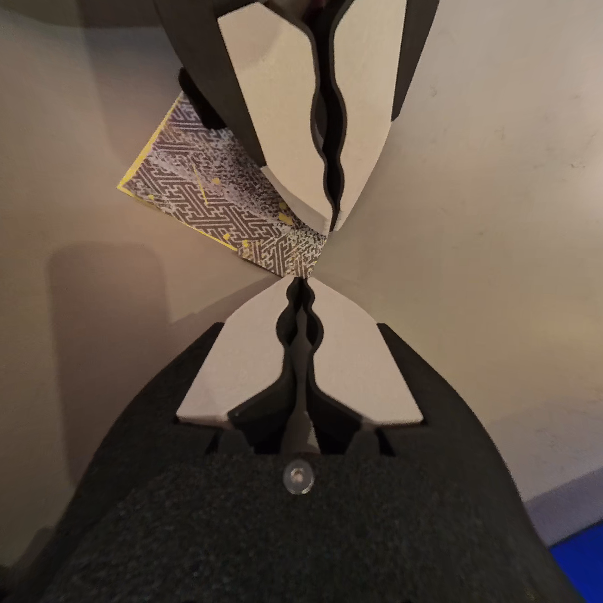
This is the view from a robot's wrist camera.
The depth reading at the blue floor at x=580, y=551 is 0.15 metres.
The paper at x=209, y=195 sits 0.14 metres from the camera.
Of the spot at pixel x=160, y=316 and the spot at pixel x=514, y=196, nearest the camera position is the spot at pixel x=160, y=316.
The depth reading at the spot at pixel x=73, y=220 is 0.13 metres.
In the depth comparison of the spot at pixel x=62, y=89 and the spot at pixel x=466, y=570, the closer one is the spot at pixel x=466, y=570.
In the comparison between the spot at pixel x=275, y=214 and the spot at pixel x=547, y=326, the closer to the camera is the spot at pixel x=275, y=214.
